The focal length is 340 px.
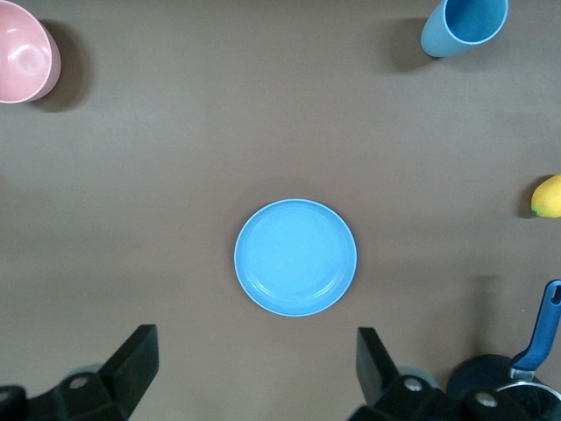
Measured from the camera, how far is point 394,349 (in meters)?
0.598

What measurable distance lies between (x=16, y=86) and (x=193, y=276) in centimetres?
40.4

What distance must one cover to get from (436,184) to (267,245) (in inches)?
11.46

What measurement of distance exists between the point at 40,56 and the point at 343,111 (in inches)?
18.67

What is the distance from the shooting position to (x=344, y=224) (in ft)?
1.788

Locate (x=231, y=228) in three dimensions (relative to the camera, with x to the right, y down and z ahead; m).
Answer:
(-0.085, 0.028, 0.566)

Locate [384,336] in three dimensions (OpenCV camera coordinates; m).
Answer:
(0.179, 0.219, 0.595)

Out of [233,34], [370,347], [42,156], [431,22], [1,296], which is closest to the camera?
[370,347]

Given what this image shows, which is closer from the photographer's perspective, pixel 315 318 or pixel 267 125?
pixel 267 125

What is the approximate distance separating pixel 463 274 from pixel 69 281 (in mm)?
679

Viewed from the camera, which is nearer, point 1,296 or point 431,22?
point 431,22

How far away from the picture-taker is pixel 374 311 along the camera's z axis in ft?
1.926

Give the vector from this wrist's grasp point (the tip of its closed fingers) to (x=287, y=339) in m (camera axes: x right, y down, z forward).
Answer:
(0.018, 0.166, 0.435)

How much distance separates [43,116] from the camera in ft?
1.767

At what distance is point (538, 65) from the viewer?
514 mm

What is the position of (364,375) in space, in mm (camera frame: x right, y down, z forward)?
(32, 65, 133)

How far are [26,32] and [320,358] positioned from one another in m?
0.704

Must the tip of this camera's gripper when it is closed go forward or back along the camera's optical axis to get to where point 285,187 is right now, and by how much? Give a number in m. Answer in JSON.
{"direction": "forward", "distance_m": 0.389}

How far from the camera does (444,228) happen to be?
560mm

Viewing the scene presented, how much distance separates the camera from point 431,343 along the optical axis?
23.44 inches

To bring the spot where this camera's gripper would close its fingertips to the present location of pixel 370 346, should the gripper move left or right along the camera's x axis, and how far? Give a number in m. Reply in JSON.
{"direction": "right", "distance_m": 0.044}

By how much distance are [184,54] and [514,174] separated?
21.91 inches

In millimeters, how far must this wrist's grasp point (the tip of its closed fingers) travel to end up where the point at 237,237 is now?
410

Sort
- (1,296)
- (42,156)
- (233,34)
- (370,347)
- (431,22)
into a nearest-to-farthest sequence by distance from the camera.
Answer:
(370,347) < (431,22) < (233,34) < (42,156) < (1,296)

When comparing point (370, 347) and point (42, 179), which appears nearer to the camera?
point (370, 347)

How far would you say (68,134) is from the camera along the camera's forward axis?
0.543 metres

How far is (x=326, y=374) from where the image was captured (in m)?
0.609
